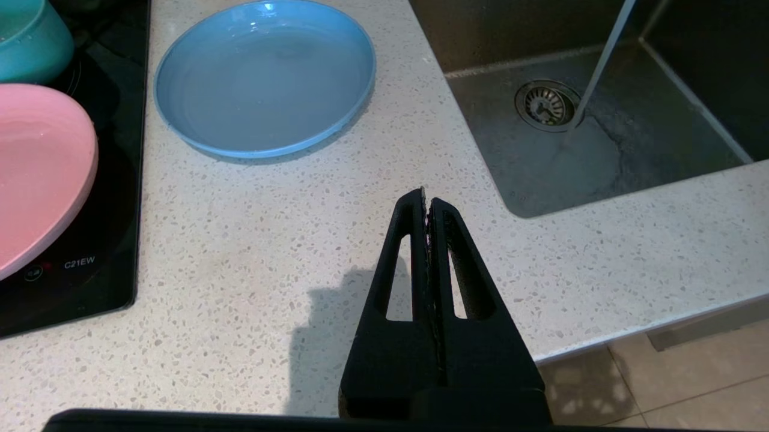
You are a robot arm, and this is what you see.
(1) If the robot was trying to centre the drain strainer, did its aim overshoot to the left?
Solution: yes
(2) Would pulling the drain strainer to the left bring it closer to the centre of the photo?
Solution: yes
